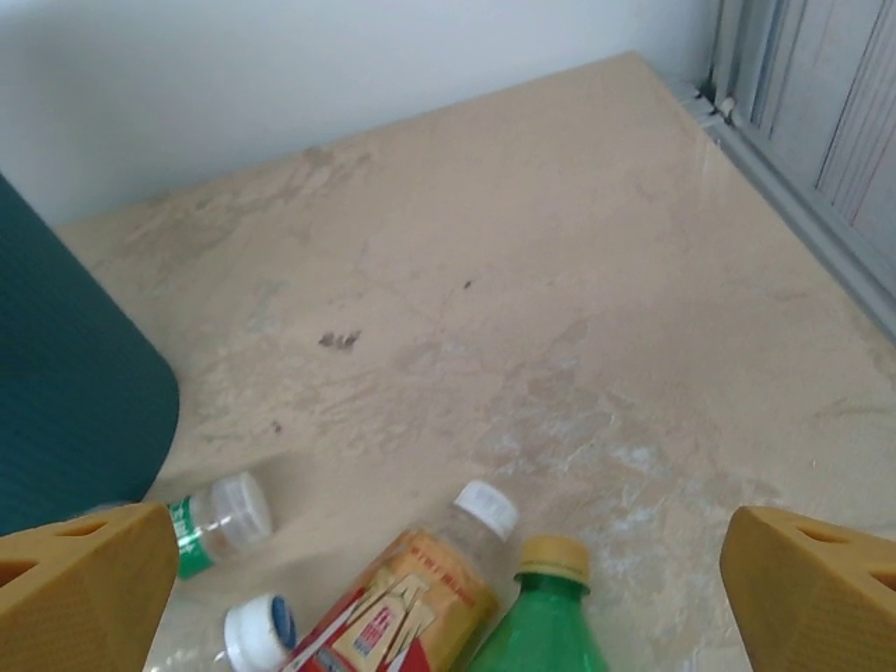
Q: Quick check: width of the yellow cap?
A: 1.6 centimetres
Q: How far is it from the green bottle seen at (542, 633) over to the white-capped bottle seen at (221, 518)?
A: 17.3 centimetres
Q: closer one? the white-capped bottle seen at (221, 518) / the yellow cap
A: the yellow cap
